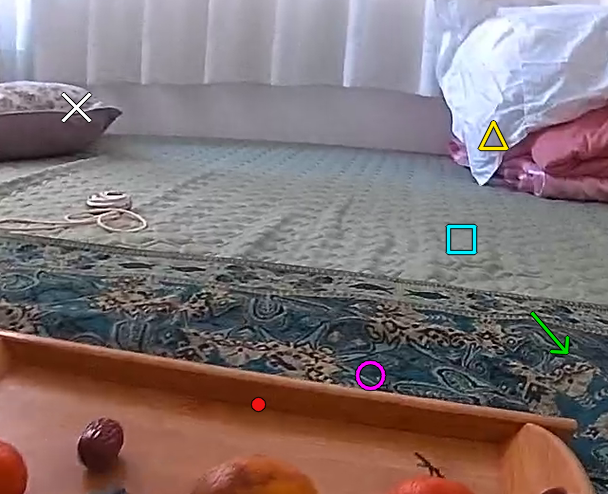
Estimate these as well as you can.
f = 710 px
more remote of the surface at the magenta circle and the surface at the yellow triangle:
surface at the yellow triangle
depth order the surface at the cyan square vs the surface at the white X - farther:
surface at the white X
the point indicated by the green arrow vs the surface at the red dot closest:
surface at the red dot
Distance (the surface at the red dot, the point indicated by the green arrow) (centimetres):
24.7
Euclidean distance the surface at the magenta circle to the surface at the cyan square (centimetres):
47.9
